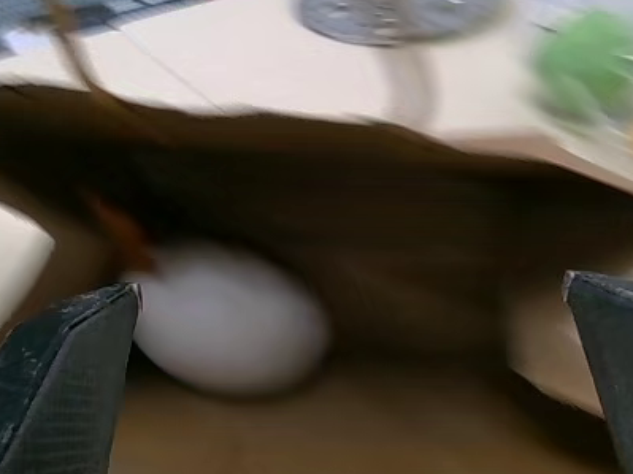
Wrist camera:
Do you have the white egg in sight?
yep

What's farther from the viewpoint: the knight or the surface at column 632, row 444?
not found

